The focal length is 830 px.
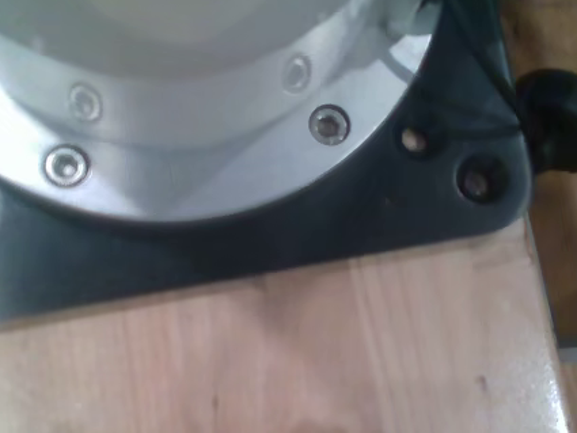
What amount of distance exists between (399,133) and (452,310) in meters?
0.044

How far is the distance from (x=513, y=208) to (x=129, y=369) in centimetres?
9.1

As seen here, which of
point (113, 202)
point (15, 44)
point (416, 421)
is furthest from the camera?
point (416, 421)

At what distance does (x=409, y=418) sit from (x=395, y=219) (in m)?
0.044

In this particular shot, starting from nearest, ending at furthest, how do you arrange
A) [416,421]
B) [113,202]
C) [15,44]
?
[15,44]
[113,202]
[416,421]

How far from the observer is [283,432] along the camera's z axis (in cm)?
17.8

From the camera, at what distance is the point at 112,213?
160mm

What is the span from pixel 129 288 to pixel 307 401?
45mm

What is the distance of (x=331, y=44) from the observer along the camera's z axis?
109 millimetres

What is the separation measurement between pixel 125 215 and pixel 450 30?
0.245 feet

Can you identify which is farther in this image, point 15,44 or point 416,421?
point 416,421

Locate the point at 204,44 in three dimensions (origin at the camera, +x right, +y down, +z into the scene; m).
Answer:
(-0.009, -0.019, 0.093)

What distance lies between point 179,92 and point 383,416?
0.101 meters

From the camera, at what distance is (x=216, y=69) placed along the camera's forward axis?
101 millimetres

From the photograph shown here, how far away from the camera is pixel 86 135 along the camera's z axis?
0.126m

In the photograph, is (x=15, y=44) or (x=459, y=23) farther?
(x=459, y=23)

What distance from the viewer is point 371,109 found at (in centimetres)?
16.9

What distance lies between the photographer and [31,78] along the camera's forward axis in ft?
0.353

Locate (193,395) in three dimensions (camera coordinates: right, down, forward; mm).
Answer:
(-20, 39, 177)

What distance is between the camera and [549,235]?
98.6cm

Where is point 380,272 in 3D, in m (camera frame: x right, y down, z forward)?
(0.021, 0.012, 0.185)

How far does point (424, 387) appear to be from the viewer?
182 mm

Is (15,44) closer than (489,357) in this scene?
Yes
